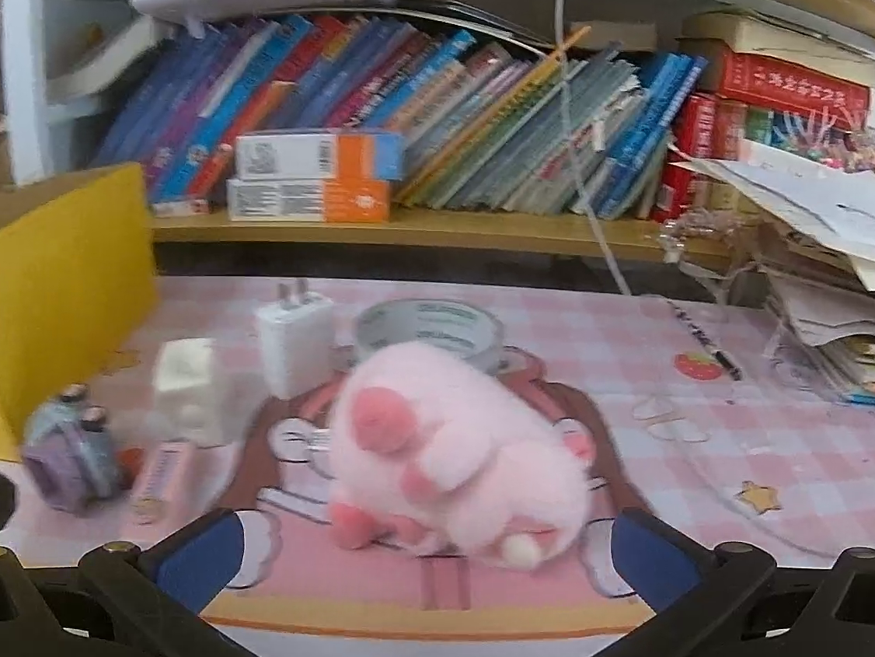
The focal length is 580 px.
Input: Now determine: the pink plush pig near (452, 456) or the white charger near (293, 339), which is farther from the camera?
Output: white charger
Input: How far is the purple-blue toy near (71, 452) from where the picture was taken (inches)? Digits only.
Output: 8.9
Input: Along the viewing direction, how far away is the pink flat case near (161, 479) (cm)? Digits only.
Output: 24.4
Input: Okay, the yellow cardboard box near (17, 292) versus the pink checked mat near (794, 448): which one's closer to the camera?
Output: yellow cardboard box
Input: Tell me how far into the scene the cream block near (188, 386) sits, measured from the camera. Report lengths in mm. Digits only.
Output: 271
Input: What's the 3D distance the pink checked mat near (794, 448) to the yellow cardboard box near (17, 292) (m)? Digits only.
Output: 0.458
